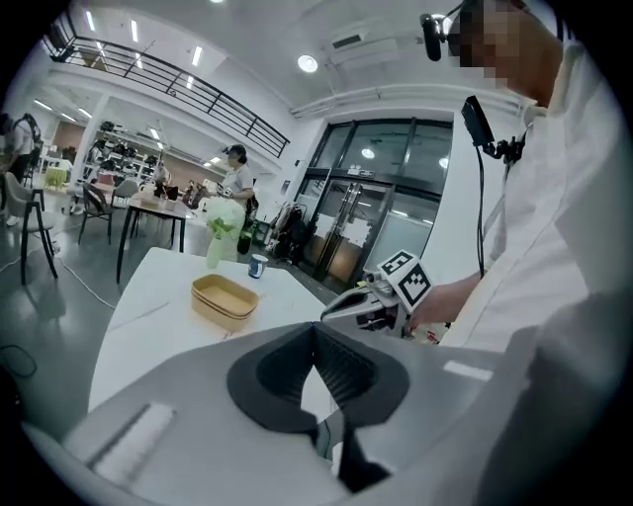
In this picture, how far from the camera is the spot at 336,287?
about 317.3 cm

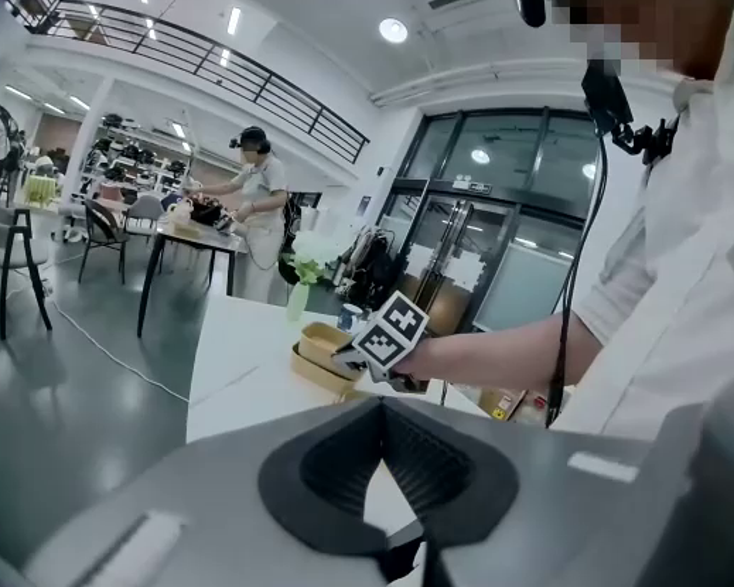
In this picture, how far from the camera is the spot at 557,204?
about 204.6 cm

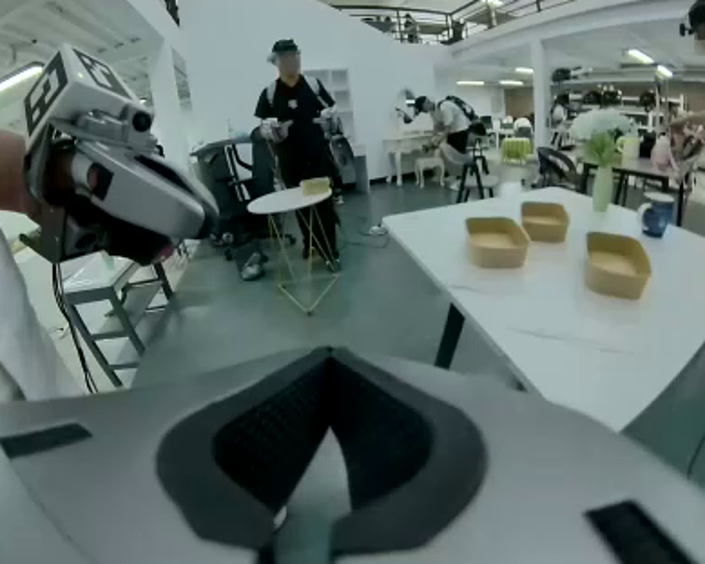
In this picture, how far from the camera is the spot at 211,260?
about 238.8 cm

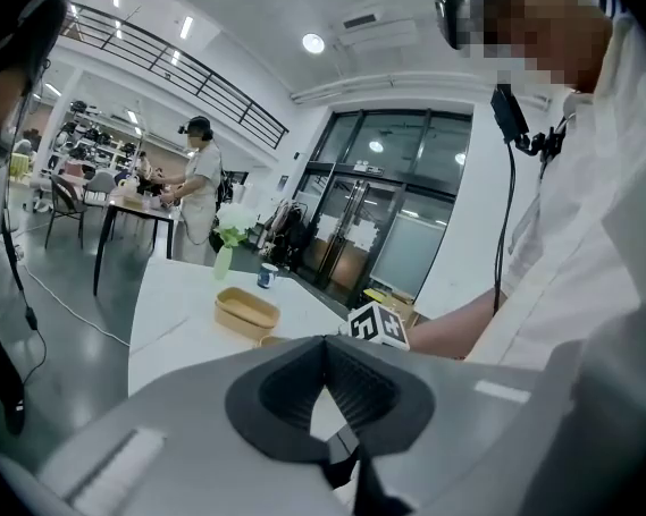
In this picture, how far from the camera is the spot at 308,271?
about 372.0 cm

